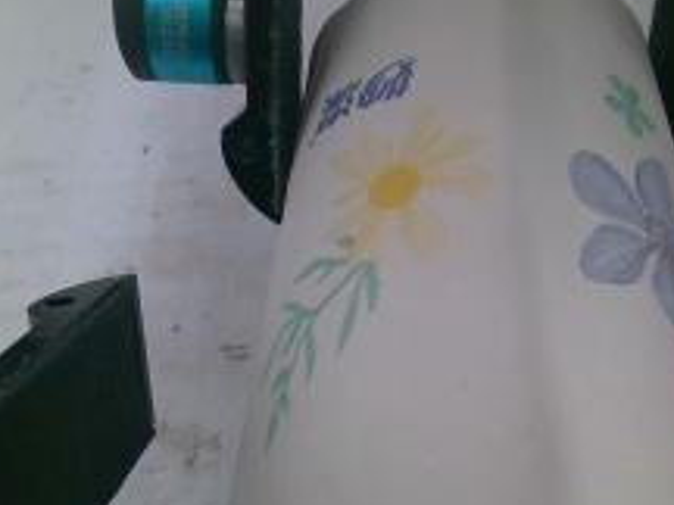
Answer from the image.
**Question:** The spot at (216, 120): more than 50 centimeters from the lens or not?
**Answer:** No

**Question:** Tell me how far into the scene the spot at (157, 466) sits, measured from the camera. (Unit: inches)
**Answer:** Approximately 7.9 inches.

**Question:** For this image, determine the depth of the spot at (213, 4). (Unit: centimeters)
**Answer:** The camera is 9.6 centimeters from the spot at (213, 4).

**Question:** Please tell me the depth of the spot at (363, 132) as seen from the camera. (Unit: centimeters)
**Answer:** 7.9 centimeters or so.

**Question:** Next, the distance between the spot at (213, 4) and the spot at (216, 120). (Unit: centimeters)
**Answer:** I get 15.8 centimeters.

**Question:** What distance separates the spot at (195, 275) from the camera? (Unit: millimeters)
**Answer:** It's 225 millimeters away.

